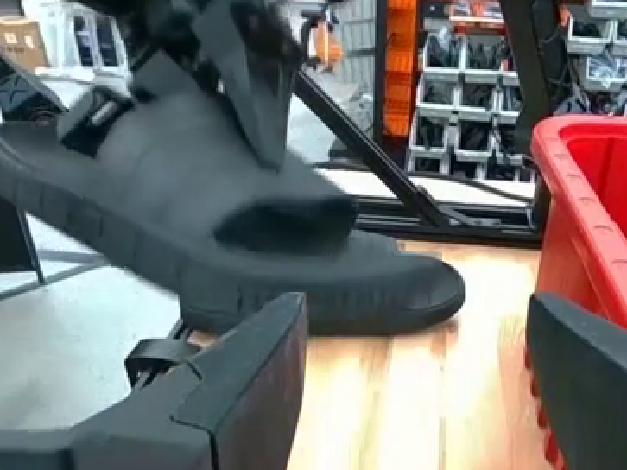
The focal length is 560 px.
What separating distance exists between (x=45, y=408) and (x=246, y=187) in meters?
1.497

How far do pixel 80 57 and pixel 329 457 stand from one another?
14.325ft

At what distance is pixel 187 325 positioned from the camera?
0.526 metres

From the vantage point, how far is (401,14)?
7.479 ft

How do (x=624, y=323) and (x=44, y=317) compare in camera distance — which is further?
(x=44, y=317)

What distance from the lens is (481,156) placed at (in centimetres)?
217.2

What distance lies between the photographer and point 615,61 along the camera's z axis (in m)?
1.872

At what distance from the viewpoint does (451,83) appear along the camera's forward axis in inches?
82.51

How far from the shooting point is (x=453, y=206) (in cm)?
66.9

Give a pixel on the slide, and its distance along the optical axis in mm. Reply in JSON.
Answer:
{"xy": [152, 189], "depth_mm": 284}

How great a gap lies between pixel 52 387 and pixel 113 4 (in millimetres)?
1547

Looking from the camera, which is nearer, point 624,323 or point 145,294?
point 624,323

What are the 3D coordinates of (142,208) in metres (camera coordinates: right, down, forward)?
(-0.085, -0.014, 0.287)

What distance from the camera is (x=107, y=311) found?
6.168 feet

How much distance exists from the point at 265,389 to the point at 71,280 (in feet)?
7.047

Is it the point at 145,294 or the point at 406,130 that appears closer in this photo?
the point at 145,294

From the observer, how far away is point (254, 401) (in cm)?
7.3

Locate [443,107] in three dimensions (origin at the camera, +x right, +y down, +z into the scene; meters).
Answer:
(0.505, -0.493, 2.121)
